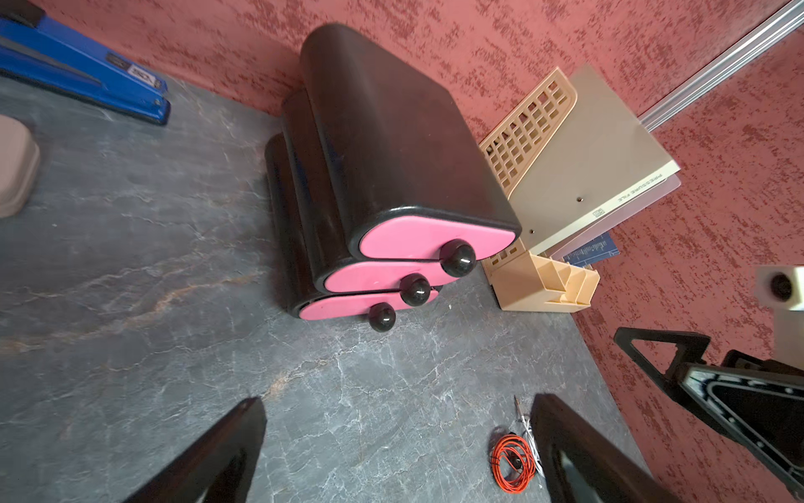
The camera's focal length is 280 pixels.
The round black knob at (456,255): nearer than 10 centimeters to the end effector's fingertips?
No.

